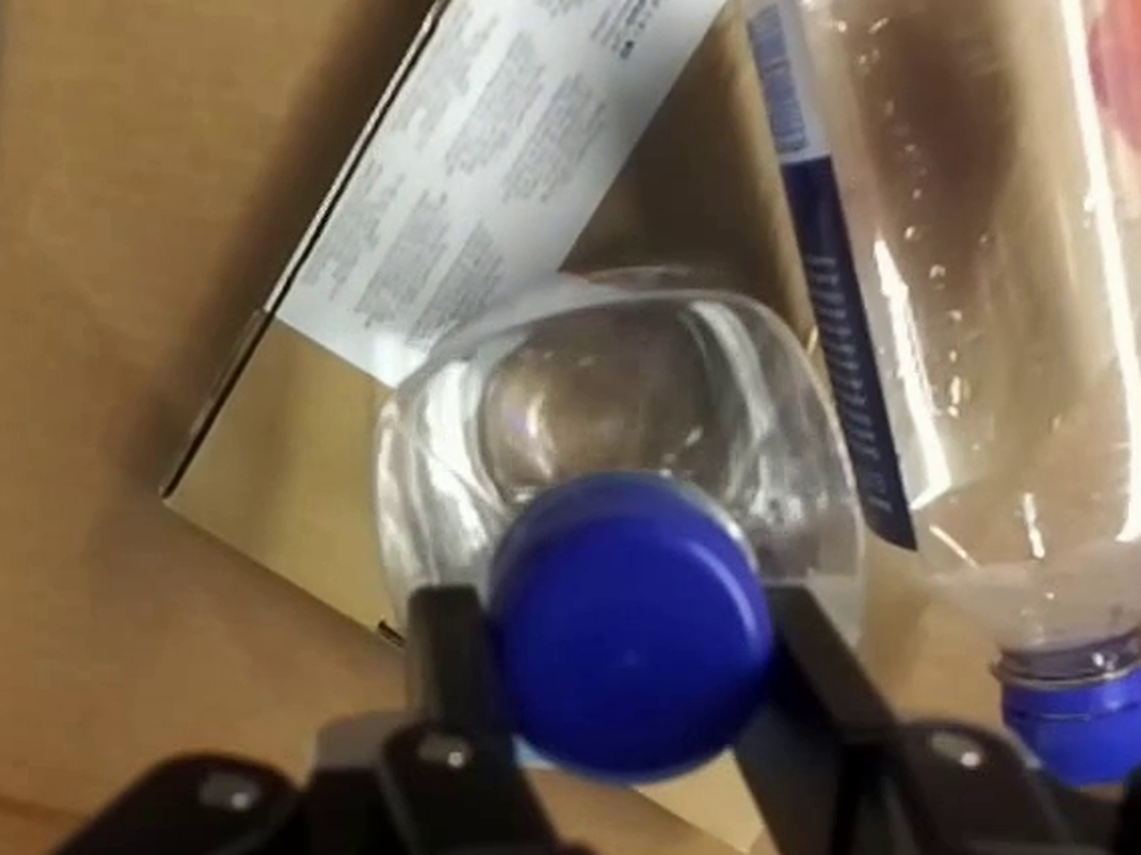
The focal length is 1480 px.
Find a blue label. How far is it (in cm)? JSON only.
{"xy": [827, 255], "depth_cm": 27.4}
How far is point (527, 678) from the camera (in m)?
0.15
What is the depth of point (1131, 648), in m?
0.29
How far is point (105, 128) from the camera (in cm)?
35.2
